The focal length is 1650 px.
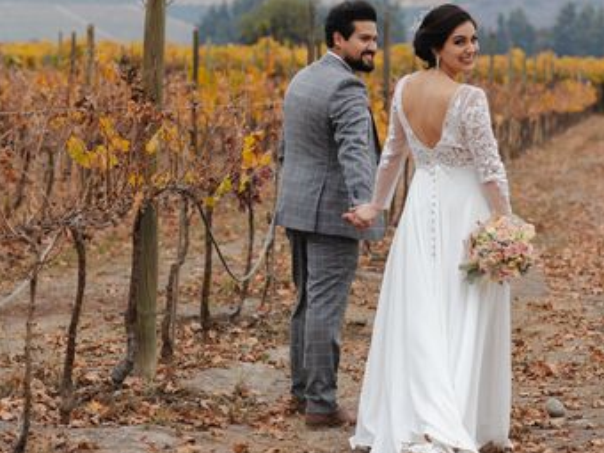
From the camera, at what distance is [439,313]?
677cm

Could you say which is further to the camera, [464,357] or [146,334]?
[146,334]

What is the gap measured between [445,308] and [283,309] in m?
4.38

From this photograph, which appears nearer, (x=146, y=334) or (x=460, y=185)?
(x=460, y=185)

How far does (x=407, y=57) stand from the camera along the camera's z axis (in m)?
45.0

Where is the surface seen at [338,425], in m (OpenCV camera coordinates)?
(0.16, 0.89, 7.43)

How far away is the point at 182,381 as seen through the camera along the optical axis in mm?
8380

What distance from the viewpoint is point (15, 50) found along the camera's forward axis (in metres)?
42.9

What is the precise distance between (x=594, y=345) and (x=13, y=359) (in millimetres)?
3474

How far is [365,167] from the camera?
7015mm

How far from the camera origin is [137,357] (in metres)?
8.12

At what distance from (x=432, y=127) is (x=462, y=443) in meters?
1.30

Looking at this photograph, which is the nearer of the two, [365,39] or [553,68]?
[365,39]

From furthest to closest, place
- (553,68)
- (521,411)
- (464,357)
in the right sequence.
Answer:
(553,68) → (521,411) → (464,357)

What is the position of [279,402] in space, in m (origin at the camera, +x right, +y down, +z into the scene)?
(-0.11, 0.86, 8.06)

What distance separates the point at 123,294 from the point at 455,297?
574 cm

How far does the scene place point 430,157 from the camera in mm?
6836

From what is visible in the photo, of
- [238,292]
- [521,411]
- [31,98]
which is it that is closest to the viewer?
[521,411]

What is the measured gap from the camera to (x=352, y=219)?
6.96 meters

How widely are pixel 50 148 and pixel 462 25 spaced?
7.28m

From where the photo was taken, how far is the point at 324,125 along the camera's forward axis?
7172mm

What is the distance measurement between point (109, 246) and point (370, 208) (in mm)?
8917

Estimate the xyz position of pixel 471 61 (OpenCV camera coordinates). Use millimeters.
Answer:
(681, -663, 6621)
